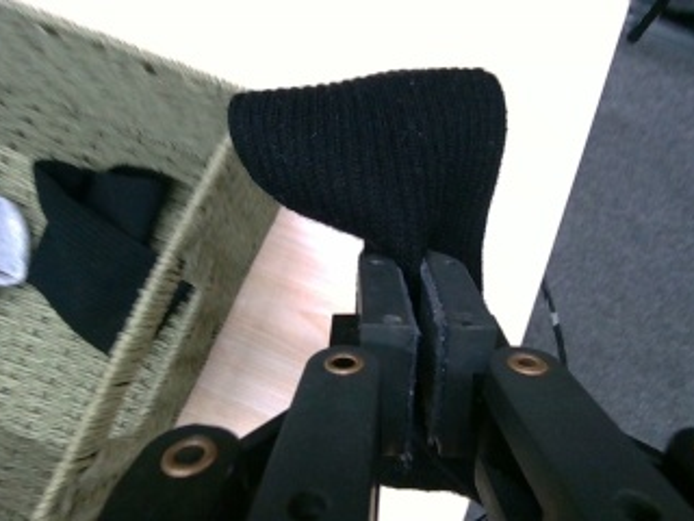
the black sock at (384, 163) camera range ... 4 inches
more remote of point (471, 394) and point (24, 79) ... point (24, 79)
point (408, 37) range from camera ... 14 inches
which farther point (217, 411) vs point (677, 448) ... point (217, 411)
